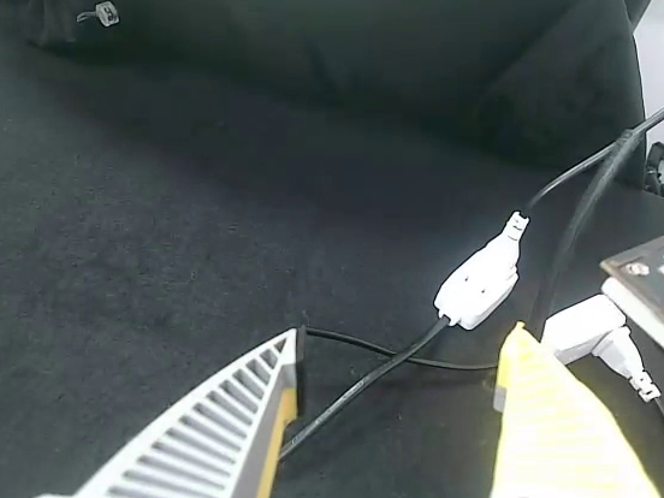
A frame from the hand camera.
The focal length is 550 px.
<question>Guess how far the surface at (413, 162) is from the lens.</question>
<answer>42.2cm</answer>
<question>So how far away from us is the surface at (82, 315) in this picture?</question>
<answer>28.2cm</answer>
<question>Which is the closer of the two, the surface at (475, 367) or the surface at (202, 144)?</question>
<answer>The surface at (475, 367)</answer>
